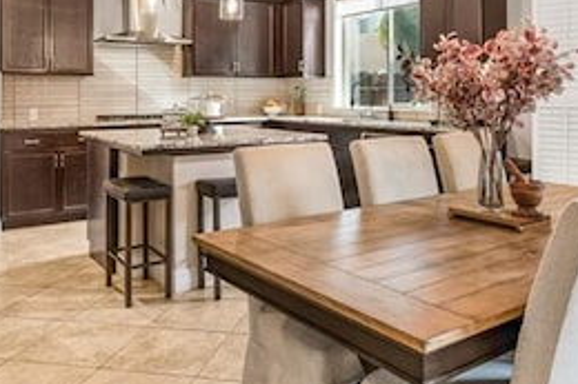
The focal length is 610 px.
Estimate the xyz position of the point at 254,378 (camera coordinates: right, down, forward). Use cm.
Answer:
(-12, 63, 222)

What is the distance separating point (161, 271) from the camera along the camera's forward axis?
412 cm

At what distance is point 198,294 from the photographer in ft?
12.6

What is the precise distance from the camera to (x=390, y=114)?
6.17m

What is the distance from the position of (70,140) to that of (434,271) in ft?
15.5

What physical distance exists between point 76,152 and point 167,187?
2.41m

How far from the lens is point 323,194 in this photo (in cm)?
252

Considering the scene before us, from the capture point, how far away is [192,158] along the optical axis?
3821 mm

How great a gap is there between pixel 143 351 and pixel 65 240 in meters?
2.43

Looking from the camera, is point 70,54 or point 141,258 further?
point 70,54

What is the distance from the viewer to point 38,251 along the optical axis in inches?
189

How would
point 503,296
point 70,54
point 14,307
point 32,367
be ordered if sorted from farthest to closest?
point 70,54
point 14,307
point 32,367
point 503,296

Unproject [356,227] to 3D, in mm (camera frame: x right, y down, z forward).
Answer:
(243, 114, 2180)

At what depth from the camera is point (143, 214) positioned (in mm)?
3967

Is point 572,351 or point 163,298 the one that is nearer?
point 572,351

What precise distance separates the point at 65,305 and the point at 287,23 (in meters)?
4.33

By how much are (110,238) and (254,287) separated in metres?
2.54

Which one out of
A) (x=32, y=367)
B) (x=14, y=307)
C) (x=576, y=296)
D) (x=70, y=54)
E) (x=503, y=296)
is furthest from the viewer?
(x=70, y=54)

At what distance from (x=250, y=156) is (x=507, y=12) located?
10.4 feet

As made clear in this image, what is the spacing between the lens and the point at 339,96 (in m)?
6.86

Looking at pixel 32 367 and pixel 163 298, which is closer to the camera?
pixel 32 367

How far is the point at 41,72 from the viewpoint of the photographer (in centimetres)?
567

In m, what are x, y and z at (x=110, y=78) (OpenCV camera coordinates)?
(-1.90, -1.23, 6.41)
